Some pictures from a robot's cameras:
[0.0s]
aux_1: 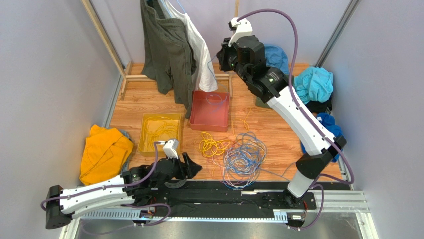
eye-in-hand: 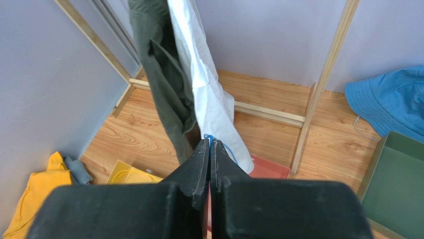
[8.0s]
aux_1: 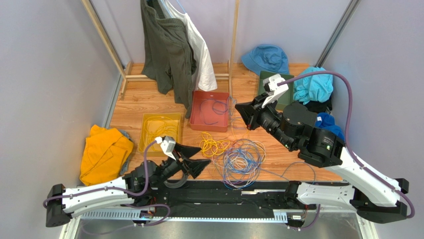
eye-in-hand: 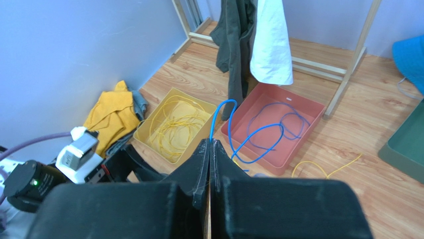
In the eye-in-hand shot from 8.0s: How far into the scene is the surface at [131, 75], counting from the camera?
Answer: 84.0 centimetres.
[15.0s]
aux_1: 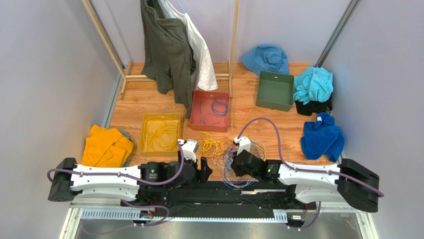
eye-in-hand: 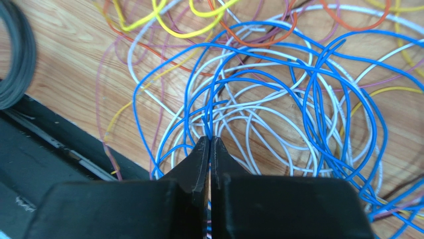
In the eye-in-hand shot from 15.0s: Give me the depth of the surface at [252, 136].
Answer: 15.6 centimetres.
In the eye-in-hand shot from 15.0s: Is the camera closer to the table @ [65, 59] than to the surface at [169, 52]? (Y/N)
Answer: N.
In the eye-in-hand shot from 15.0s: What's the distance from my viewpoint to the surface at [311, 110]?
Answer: 14.3 centimetres.
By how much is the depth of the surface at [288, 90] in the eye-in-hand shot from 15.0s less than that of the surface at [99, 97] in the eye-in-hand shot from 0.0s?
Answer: 61.8 centimetres.
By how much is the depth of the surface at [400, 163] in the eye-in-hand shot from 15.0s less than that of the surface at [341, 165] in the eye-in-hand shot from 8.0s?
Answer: 35.7 centimetres.
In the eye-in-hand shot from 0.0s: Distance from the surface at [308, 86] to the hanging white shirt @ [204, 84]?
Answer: 52.1 centimetres.
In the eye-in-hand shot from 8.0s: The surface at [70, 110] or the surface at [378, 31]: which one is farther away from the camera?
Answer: The surface at [70, 110].
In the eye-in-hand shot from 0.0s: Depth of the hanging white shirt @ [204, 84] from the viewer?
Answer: 20.7 centimetres.
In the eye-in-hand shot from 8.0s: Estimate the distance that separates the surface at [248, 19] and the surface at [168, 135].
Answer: 41.1 centimetres.
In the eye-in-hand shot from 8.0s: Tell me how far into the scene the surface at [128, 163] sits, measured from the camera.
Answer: 38.3 centimetres.
